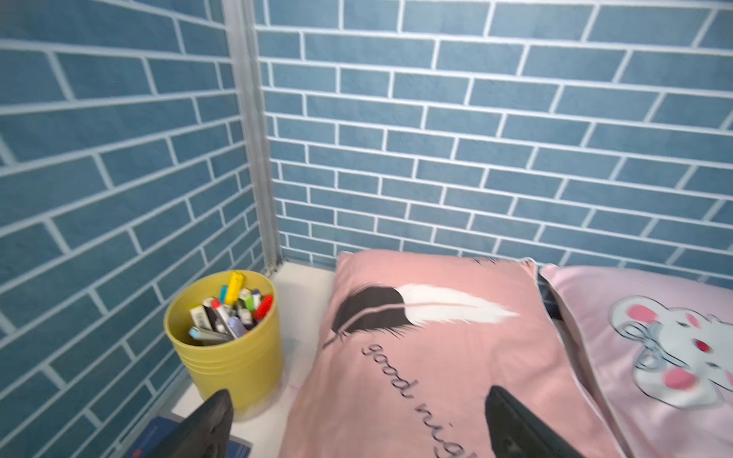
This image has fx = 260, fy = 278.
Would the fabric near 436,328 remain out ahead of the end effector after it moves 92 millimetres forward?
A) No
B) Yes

B

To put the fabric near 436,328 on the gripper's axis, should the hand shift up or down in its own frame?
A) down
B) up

A

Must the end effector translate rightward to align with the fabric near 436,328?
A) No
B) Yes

B

